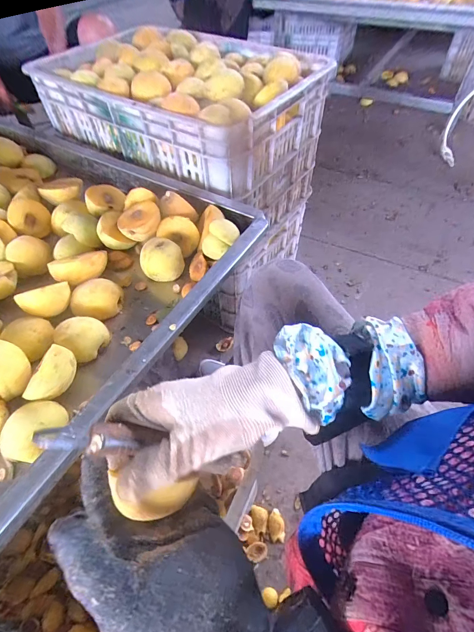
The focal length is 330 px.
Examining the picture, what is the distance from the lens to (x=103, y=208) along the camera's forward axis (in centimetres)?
54.2

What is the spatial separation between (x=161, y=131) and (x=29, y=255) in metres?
0.282

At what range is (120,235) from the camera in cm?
49.9

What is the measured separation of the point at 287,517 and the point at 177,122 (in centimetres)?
72.8

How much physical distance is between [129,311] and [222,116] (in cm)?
31.0

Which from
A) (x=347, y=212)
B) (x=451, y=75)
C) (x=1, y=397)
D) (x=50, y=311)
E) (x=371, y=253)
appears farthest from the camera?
(x=451, y=75)

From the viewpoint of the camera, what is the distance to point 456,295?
0.280 metres

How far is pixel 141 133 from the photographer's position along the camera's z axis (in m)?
0.567

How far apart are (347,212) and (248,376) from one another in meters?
1.142

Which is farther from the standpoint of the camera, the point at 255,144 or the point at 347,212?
the point at 347,212

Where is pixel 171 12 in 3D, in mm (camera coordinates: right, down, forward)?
(-303, -1403, 1531)

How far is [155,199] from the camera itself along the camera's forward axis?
0.532 meters

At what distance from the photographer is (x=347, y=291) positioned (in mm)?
1011

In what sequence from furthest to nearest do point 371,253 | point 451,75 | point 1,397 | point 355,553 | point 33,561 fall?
point 451,75 > point 371,253 > point 33,561 > point 1,397 > point 355,553

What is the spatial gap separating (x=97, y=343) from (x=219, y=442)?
25.4cm

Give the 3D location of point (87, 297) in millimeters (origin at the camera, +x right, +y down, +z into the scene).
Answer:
(-199, -24, 441)

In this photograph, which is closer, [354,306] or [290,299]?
[290,299]

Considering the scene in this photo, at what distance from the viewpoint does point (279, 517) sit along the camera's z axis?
656 millimetres

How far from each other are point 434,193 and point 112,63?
122.7 cm

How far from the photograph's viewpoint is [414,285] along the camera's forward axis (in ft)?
3.355

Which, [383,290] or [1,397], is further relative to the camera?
[383,290]

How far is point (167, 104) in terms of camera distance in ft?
1.718

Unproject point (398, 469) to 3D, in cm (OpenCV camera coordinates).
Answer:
(9.7, 9.3, 20.1)
